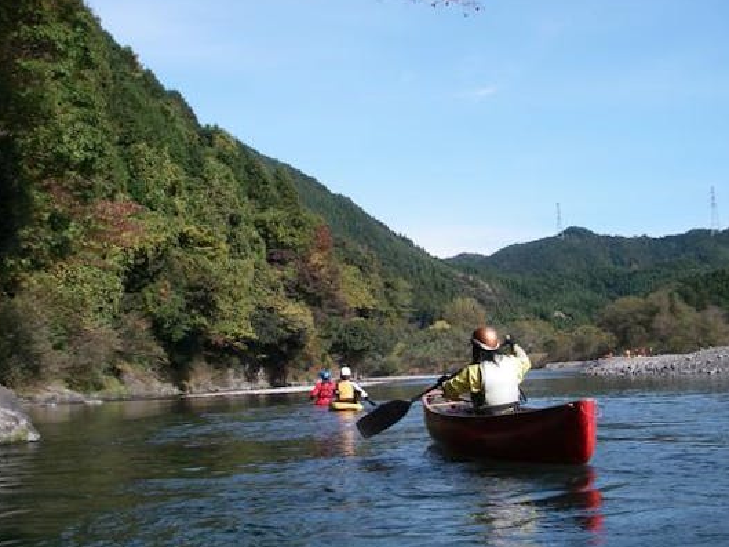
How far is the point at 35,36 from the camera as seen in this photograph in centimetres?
1918

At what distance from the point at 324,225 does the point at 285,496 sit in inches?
2546

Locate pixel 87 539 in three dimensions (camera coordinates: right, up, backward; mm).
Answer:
(-2129, -2044, -6491)

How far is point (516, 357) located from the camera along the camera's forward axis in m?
10.4

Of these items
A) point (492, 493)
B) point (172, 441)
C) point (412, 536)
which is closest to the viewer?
point (412, 536)

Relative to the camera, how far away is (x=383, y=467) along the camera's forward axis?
10191mm

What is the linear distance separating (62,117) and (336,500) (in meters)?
15.2

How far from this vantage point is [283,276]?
6260cm

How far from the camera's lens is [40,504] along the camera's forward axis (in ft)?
27.1

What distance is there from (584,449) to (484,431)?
121 centimetres

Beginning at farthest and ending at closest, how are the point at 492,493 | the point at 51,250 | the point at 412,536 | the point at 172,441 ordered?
the point at 51,250 → the point at 172,441 → the point at 492,493 → the point at 412,536

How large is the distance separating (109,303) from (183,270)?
7.59 metres

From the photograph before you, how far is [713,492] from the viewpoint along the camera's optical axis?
7.46 m

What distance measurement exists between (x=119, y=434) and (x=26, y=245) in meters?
4.31

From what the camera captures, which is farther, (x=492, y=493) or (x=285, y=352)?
(x=285, y=352)

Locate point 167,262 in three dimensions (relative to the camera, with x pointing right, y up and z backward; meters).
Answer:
(-10.08, 0.56, -43.56)

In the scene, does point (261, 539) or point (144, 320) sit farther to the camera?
point (144, 320)

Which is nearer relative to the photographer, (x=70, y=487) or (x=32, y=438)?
(x=70, y=487)

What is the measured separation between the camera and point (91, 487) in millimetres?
9404

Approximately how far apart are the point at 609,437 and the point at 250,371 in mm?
41611

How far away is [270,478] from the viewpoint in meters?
9.53

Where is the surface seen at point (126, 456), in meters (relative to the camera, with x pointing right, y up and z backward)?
(-3.53, -2.71, -12.54)

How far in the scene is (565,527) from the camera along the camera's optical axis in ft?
20.8
